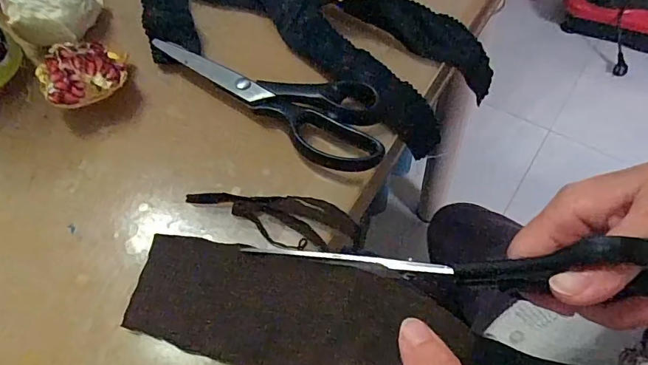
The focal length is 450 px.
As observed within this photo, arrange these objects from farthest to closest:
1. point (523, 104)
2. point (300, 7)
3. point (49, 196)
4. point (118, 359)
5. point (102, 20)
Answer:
point (523, 104) > point (102, 20) > point (300, 7) > point (49, 196) > point (118, 359)

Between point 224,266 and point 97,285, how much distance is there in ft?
0.263

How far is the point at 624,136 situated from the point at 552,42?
14.62 inches

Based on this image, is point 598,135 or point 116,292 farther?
point 598,135

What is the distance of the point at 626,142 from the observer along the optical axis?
55.61 inches

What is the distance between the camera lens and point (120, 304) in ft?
0.895

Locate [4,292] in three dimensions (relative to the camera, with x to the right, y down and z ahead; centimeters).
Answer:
(-19.8, 6.8, 28.1)

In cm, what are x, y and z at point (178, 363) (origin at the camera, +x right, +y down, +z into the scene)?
(-8.1, 10.1, 25.4)

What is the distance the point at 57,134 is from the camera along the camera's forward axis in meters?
0.345

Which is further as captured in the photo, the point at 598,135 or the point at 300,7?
the point at 598,135

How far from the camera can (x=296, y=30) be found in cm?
37.9

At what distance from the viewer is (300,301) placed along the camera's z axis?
0.833 feet

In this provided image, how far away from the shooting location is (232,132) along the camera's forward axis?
0.341 metres

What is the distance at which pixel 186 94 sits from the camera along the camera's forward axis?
364mm

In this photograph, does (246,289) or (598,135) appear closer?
(246,289)

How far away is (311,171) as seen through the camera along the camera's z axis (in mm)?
321

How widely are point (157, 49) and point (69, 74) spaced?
7.1 cm

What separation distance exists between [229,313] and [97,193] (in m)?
0.135

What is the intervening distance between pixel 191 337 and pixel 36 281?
0.364ft

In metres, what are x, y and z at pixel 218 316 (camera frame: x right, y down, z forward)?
(-0.061, 0.077, 0.262)

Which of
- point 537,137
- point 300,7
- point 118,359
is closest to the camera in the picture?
point 118,359

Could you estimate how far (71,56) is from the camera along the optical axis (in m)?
0.322

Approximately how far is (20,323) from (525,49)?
4.765ft
